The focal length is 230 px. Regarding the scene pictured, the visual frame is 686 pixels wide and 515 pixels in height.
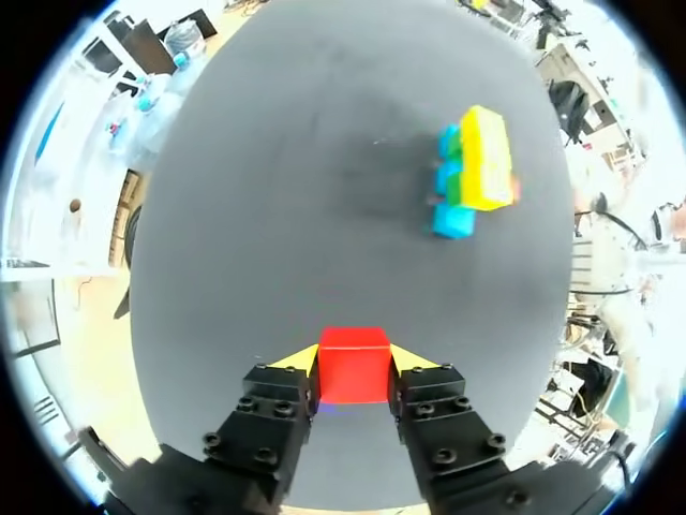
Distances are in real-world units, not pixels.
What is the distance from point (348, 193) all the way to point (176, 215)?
20.4cm

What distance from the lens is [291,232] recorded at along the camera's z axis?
0.215 m

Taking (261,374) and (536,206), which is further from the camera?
(536,206)

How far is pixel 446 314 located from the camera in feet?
0.761

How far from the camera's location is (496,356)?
24.1 cm

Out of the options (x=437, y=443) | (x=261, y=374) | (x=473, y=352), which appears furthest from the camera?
(x=473, y=352)

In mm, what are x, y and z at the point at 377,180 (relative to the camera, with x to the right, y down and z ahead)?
(26, -85, 224)

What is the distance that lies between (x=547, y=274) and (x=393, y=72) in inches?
14.65

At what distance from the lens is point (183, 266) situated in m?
0.201

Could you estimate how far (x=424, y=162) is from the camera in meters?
0.230

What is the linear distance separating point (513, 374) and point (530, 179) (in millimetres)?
297

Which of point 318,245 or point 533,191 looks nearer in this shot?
point 318,245

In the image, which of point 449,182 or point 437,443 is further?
point 449,182

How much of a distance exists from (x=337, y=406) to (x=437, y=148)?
32.2 cm

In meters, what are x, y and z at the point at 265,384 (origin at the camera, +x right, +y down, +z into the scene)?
(-0.034, 0.047, 0.072)

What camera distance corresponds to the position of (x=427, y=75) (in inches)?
9.17

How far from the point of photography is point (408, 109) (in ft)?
0.750

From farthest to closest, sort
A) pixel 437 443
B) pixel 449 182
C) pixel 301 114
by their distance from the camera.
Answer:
pixel 301 114
pixel 449 182
pixel 437 443

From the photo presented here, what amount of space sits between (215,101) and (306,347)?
0.333 meters

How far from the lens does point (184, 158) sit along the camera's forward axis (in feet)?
0.658

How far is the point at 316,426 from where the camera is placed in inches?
8.46

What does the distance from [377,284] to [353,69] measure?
0.931ft

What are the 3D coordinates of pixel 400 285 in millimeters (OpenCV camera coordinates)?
(48, 24, 226)
